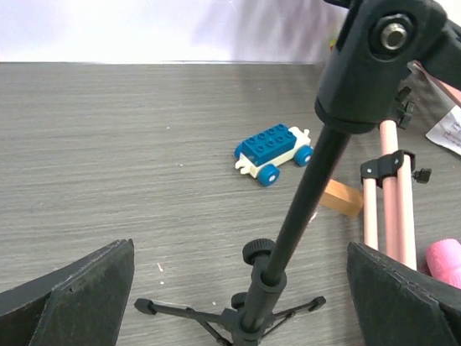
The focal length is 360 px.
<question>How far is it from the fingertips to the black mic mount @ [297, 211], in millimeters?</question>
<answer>The gap is 29 millimeters.</answer>
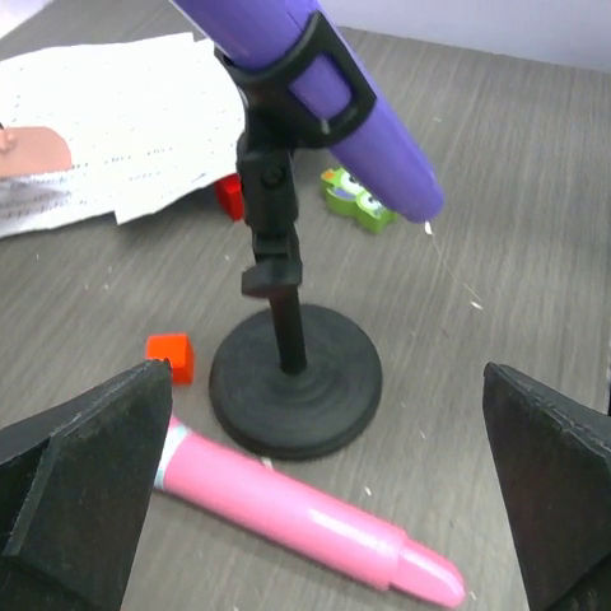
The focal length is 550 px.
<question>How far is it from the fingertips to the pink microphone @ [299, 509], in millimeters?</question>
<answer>The gap is 163 millimeters.</answer>
